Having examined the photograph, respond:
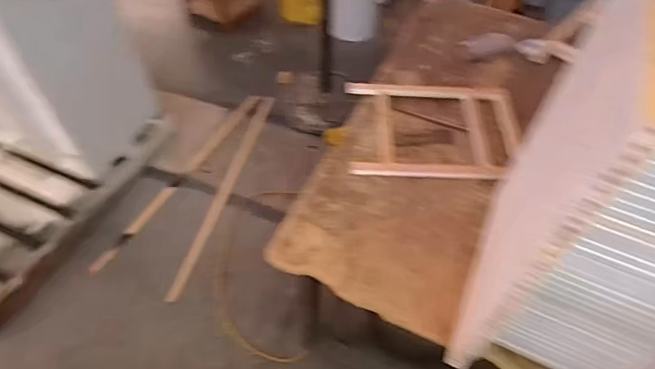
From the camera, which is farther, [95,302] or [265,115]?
[265,115]

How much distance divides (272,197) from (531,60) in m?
1.126

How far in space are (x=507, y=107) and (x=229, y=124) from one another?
1.358 meters

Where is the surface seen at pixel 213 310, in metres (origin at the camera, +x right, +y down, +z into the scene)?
(-0.414, 0.454, 1.644)

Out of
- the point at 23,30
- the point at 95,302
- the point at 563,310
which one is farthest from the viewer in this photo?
the point at 95,302

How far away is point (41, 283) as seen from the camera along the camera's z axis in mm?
1637

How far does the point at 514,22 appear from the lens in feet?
5.082

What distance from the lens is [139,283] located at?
1.665 metres

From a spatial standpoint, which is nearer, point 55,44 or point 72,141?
point 55,44

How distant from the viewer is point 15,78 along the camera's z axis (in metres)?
1.559

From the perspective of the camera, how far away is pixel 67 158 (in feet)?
5.960

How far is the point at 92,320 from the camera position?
1587 mm

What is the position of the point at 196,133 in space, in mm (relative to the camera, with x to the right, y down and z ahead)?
(-608, -236, 2113)

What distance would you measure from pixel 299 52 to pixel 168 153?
78.9 cm

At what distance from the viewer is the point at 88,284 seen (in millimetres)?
1641

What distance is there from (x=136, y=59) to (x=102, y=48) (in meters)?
0.165

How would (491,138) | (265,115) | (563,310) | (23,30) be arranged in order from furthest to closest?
(265,115), (23,30), (491,138), (563,310)

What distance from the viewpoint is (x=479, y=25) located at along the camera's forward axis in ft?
4.970

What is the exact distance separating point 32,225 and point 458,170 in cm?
162.9

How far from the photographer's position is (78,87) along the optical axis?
170.2cm

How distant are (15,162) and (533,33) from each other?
211.6 cm

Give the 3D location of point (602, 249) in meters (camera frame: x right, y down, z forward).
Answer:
(0.346, 0.081, 0.570)

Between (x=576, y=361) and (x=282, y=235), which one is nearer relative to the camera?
(x=576, y=361)
